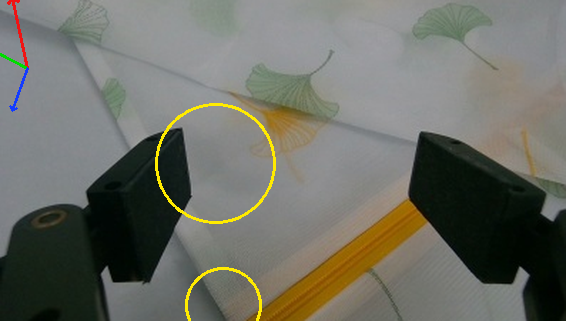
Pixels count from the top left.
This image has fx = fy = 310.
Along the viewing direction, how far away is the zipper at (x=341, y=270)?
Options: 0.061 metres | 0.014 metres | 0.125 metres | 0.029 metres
0.125 metres

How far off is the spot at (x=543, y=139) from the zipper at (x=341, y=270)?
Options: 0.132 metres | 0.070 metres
0.132 metres

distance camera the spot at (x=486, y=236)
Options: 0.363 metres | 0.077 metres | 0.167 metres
0.077 metres

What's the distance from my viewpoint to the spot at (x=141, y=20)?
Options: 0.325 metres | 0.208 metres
0.208 metres

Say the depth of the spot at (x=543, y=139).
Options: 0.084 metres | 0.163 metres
0.163 metres

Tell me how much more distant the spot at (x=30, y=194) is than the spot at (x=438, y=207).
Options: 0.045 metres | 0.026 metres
0.045 metres

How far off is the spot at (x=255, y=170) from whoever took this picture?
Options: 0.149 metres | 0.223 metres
0.149 metres

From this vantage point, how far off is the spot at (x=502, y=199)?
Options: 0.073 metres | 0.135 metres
0.073 metres

